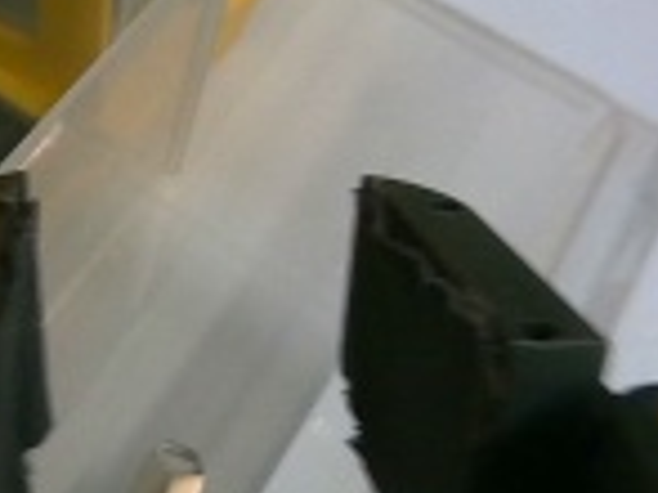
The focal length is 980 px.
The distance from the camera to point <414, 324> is 9.3cm.
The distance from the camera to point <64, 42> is 20.4cm.
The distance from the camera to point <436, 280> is 9.0cm.
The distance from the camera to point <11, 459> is 8.2cm.
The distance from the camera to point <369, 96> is 17.4cm.
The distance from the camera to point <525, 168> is 16.5cm.
